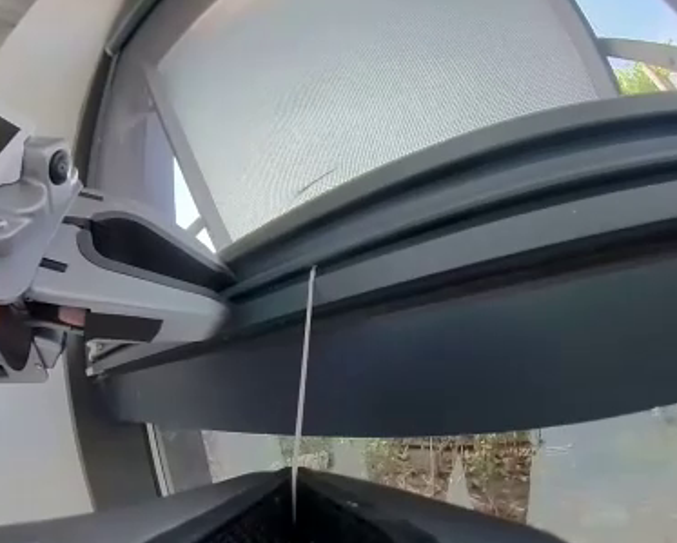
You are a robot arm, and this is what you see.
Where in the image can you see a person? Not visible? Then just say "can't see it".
can't see it
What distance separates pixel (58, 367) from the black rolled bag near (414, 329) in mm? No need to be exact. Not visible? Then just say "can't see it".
can't see it
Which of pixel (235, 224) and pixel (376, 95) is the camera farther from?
pixel (235, 224)
